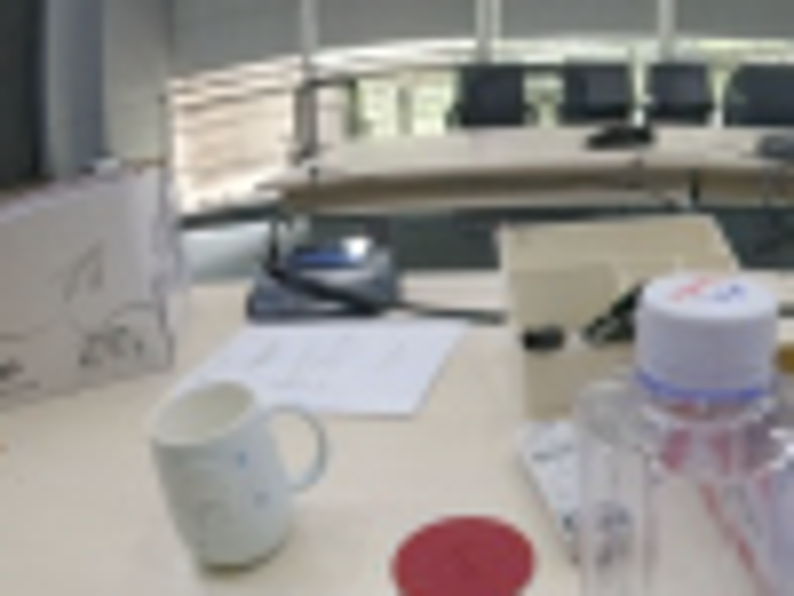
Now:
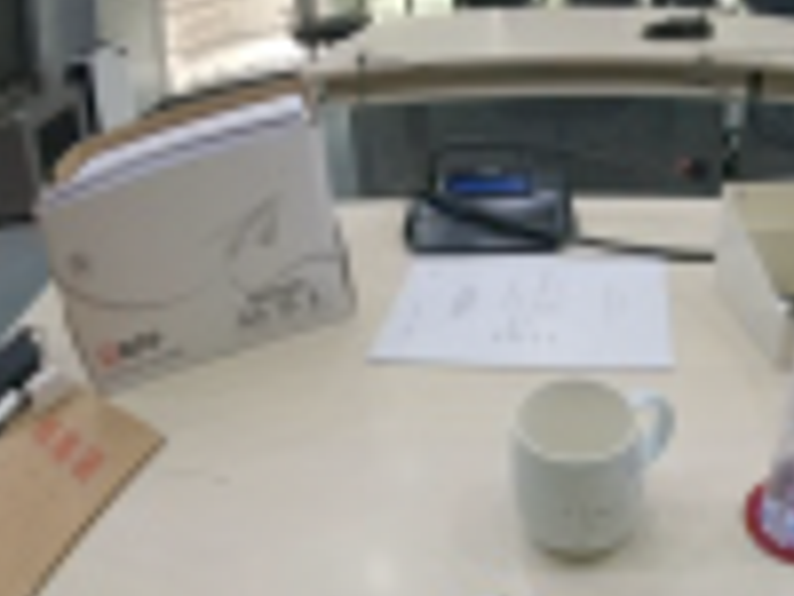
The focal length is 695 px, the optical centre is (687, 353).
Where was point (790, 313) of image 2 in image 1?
[525, 352]
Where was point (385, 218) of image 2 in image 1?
[237, 292]
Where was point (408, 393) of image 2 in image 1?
hidden
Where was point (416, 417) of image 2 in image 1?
hidden
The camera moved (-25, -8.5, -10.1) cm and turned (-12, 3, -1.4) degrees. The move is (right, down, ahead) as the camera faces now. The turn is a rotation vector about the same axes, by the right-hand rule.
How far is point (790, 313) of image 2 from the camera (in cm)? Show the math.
Match in image 1: (525, 352)
Lens distortion: small
Without the rotation = (525, 352) rotated by (12, -3, 1.4) degrees = (484, 199)
Parallax in x = 484 - 790 = -306 px
Pixels from centre = 484 - 687 = -203 px
Depth = (focal length · move right - pixels from centre · move ahead) / parallax = (695 · (-25) - (-203) · (-10.1)) / (-306) = (-17375 - 2050.3) / (-306) = -19425.3 / (-306) = 63.5 cm
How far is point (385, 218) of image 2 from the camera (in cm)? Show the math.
Match in image 1: (237, 292)
Lens distortion: too large to triangulate
Estimated depth ≈ 85.8 cm
